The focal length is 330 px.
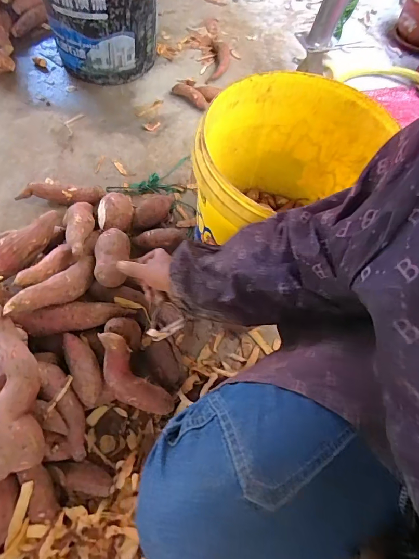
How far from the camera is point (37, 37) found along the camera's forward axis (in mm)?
969

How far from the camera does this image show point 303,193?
0.754 meters

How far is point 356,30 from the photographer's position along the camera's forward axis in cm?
118.6

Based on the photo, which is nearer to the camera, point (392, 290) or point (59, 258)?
point (392, 290)

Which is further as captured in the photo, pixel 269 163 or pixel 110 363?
pixel 269 163

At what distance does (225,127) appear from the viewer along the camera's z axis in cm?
59.2

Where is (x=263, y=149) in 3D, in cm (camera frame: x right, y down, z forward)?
(11.0, -28.0, 69.1)

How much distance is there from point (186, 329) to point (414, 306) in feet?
1.732

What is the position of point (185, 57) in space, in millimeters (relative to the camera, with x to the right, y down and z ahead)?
(-83, -745, 1021)

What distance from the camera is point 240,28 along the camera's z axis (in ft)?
3.645

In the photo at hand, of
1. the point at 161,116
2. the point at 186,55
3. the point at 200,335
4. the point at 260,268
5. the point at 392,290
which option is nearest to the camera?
the point at 392,290

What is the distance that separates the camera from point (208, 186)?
0.466 meters

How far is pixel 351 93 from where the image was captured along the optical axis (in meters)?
0.534

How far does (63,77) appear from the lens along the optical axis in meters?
0.916

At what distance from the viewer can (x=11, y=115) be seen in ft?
2.760

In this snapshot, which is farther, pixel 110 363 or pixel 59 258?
pixel 59 258

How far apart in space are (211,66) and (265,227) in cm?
87.3

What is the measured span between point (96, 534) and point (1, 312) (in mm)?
354

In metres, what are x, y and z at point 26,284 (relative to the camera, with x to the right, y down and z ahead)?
(-0.305, 0.005, 0.530)

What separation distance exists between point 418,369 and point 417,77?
1.209 metres

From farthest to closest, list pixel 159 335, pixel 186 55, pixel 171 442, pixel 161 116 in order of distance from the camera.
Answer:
pixel 186 55, pixel 161 116, pixel 159 335, pixel 171 442

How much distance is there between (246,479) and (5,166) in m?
0.866

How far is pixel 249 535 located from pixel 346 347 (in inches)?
7.08
